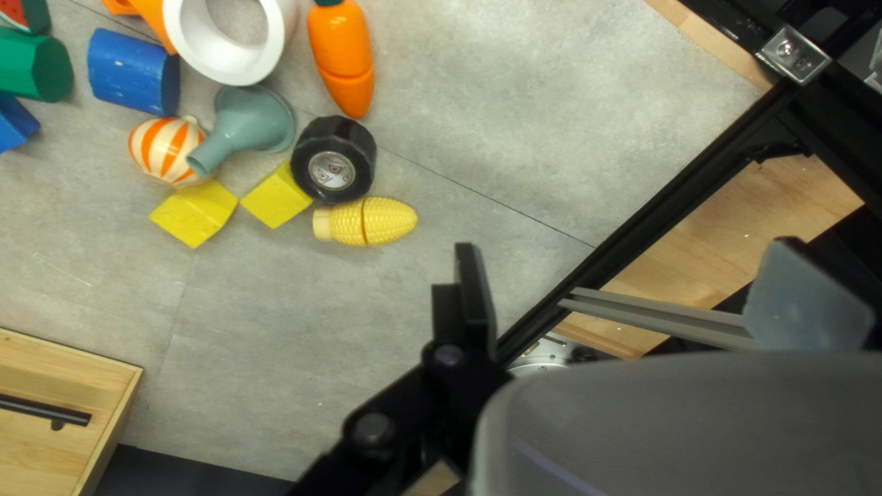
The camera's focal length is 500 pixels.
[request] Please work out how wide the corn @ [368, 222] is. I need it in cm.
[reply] 3.7 cm
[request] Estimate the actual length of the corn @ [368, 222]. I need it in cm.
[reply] 8.1 cm
